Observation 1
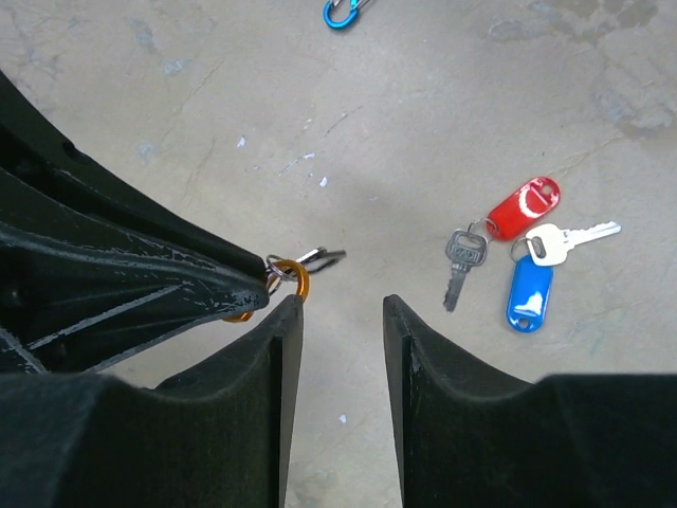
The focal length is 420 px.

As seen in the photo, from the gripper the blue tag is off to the right.
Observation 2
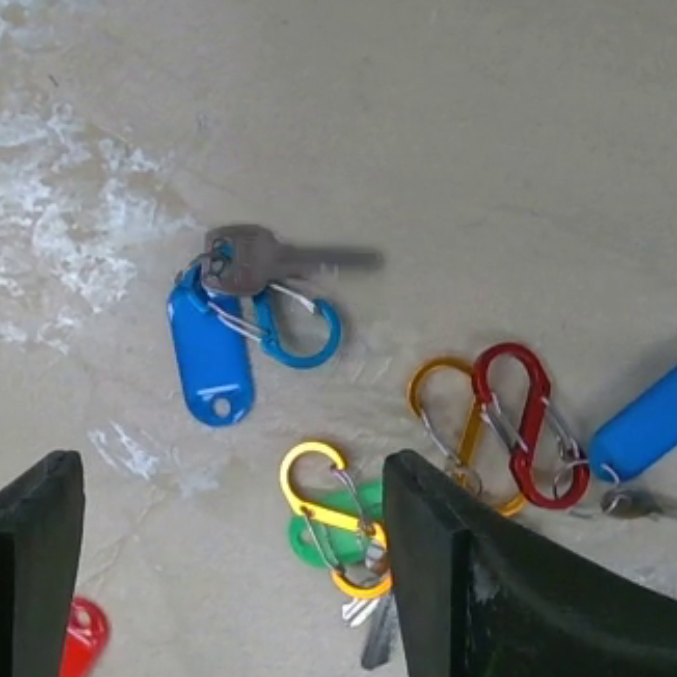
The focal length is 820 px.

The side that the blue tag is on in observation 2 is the left.
